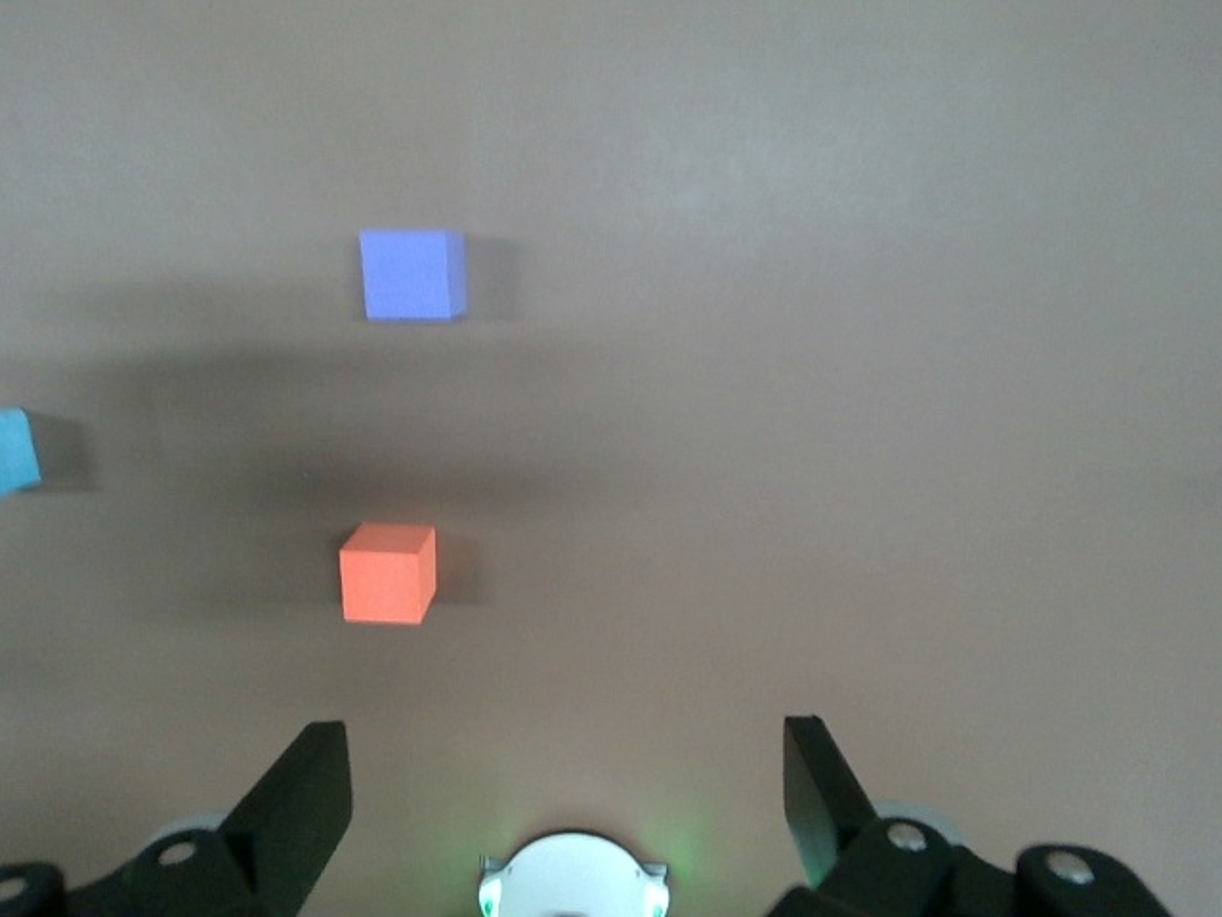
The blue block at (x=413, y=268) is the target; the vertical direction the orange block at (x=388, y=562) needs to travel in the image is up.
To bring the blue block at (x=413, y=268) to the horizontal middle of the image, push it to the right.
